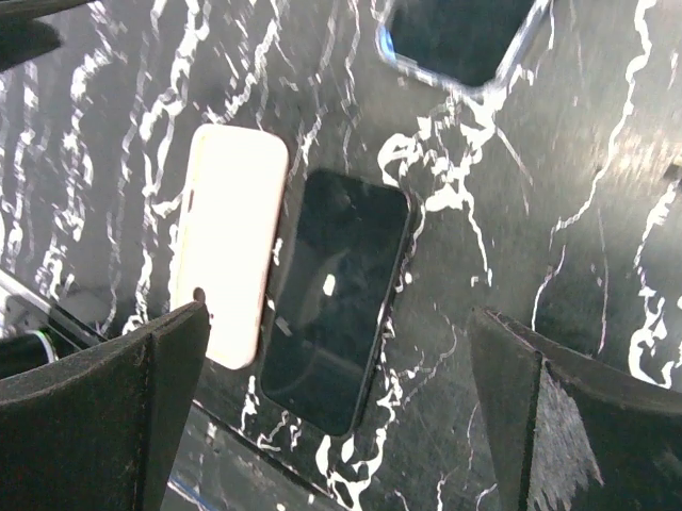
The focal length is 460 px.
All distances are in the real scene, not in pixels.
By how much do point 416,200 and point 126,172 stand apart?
0.26 m

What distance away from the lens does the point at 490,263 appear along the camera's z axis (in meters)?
0.22

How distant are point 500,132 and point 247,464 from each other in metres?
0.27

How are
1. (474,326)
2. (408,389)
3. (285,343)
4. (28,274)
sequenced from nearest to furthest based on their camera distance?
(474,326) → (408,389) → (285,343) → (28,274)

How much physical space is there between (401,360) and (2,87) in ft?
1.67

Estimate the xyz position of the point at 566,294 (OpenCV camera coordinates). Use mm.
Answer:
(100, 17, 200)

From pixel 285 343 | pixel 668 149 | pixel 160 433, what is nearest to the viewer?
pixel 160 433

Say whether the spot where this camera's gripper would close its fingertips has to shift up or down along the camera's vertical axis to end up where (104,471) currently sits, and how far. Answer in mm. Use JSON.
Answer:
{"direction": "down", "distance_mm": 23}

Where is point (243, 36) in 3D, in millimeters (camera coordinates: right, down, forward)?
(-62, -141, 300)

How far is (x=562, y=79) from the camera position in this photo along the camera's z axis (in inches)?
7.78

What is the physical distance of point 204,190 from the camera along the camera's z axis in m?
0.32

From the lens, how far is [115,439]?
9.4cm

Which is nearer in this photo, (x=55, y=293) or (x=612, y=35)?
(x=612, y=35)

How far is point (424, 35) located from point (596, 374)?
19.1 centimetres

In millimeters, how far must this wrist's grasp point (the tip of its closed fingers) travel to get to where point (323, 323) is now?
120

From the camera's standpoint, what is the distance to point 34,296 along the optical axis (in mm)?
475

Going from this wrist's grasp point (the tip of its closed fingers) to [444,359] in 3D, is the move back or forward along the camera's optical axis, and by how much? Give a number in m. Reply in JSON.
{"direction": "forward", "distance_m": 0.084}

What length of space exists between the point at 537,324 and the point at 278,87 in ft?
0.66

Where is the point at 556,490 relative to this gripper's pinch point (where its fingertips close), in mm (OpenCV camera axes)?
(42, 24, -66)

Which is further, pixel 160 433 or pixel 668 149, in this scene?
pixel 668 149

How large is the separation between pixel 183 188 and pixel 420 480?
249 millimetres

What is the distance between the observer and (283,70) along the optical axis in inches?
11.14

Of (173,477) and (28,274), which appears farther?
(28,274)

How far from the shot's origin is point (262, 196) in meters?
0.29

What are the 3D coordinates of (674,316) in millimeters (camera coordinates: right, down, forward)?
(134, 25, 178)

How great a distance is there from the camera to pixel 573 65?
195 millimetres

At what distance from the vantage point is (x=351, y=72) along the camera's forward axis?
0.26 meters
